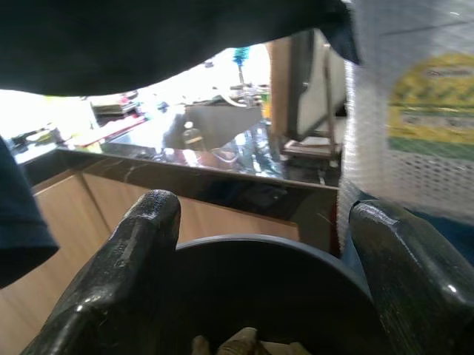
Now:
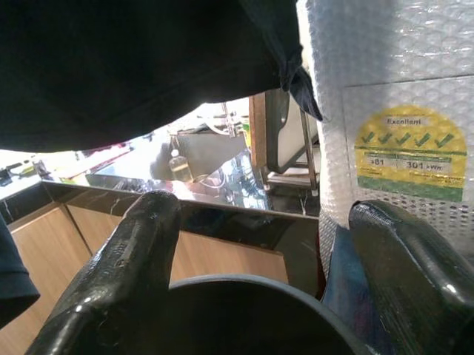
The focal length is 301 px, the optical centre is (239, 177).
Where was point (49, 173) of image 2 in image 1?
[64, 141]
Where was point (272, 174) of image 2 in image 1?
[290, 143]
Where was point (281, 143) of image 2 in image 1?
[301, 109]
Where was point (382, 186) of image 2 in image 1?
[415, 147]
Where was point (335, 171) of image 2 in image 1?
[363, 131]
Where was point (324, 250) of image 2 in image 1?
[340, 220]
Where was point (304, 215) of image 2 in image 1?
[322, 185]
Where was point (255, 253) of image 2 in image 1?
[269, 223]
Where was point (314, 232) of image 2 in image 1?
[331, 203]
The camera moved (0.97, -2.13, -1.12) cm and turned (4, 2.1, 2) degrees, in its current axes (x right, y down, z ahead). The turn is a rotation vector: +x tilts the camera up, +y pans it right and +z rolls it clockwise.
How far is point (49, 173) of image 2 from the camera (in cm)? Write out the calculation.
In image 1: (64, 141)
Lens distortion: small
Corrected for the turn = (64, 141) rotated by (-4, -2.1, -2) degrees = (49, 168)
Disparity in y = 168 − 173 = -5 px, too small to triangulate
Depth ≈ 119.0 cm
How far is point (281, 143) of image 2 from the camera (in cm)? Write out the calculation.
In image 1: (301, 109)
Lens distortion: small
Corrected for the turn = (301, 109) rotated by (-4, -2.1, -2) degrees = (287, 129)
Disparity in y = 129 − 143 = -14 px
Pixels from centre = 129 − 177 = -48 px
Depth = (focal length × move down − pixels from centre × move ahead) / disparity = (301 × (-2.13) − (-48) × (-1.12)) / (-14) = (-641.13 − 53.76) / (-14) = -694.89 / (-14) = 49.6 cm
